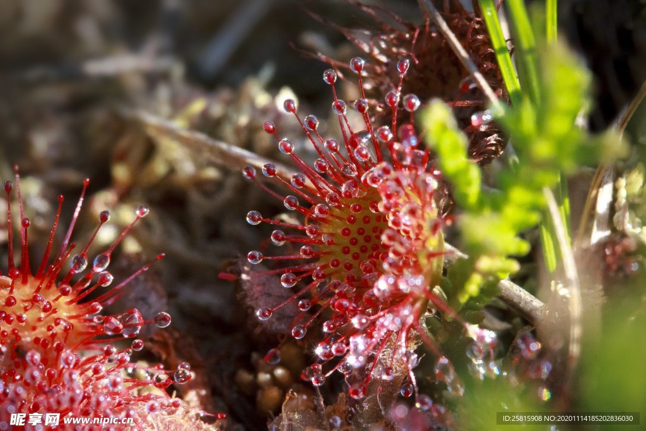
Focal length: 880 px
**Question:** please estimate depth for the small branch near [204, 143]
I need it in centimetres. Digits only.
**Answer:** 4.8

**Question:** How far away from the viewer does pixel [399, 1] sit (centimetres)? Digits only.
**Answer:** 6.0

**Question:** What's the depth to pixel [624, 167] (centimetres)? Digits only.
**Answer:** 4.2

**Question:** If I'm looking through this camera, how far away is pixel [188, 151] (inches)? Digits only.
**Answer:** 2.0

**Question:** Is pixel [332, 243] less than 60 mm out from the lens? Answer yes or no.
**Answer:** Yes.

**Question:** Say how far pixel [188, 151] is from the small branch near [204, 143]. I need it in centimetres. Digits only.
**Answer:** 0.3

